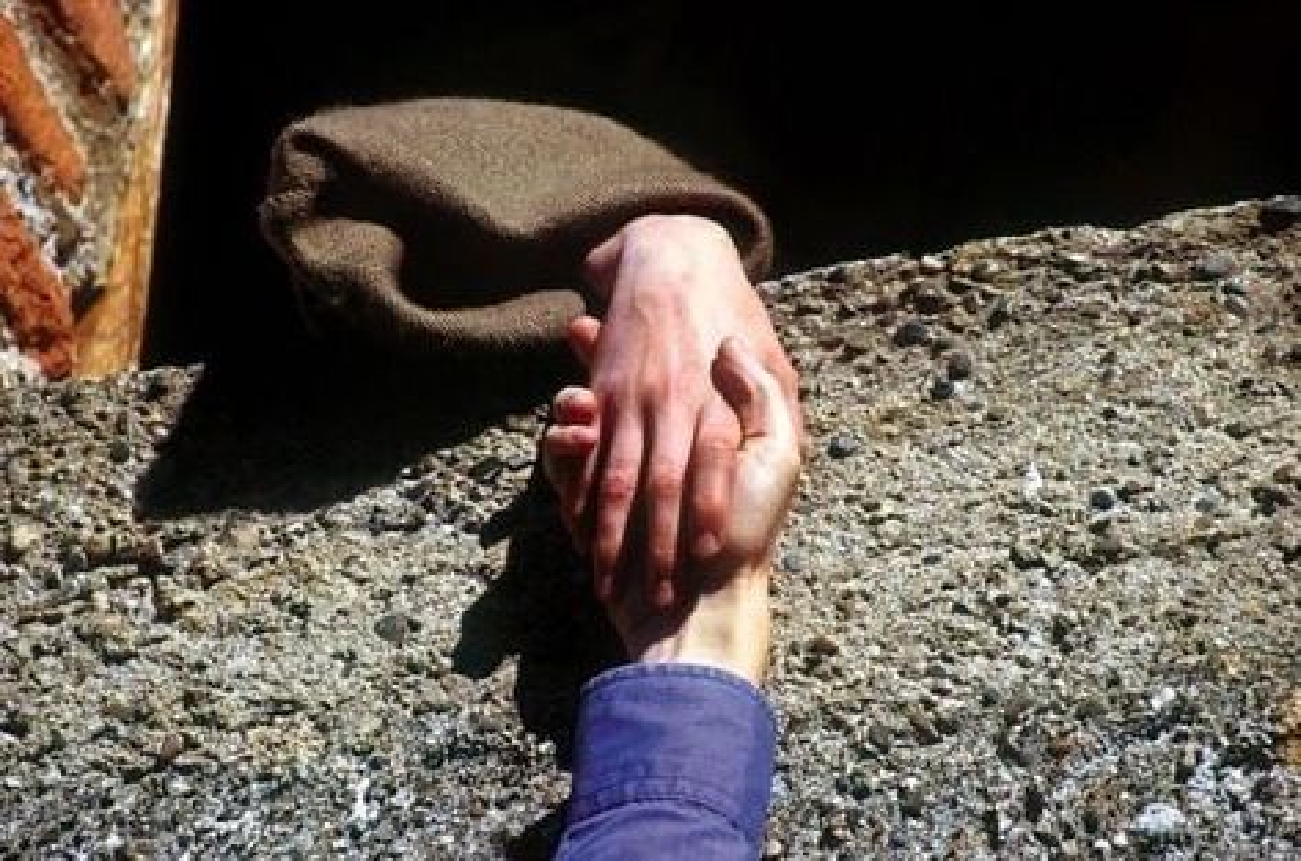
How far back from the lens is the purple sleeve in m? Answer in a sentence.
From the viewpoint of this photo, the purple sleeve is 1.60 m away.
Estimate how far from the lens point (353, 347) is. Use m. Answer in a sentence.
Point (353, 347) is at a depth of 1.85 m.
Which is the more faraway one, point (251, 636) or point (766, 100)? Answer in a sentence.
In this photo, of point (251, 636) and point (766, 100), the more distant one is point (766, 100).
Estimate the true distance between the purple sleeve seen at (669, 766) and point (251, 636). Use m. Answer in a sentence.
In the real scene, the purple sleeve seen at (669, 766) and point (251, 636) are separated by 0.26 m, point to point.
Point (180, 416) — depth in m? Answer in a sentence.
Looking through the camera, point (180, 416) is about 1.85 m away.
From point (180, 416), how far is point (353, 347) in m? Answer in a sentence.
Point (180, 416) and point (353, 347) are 0.10 m apart.
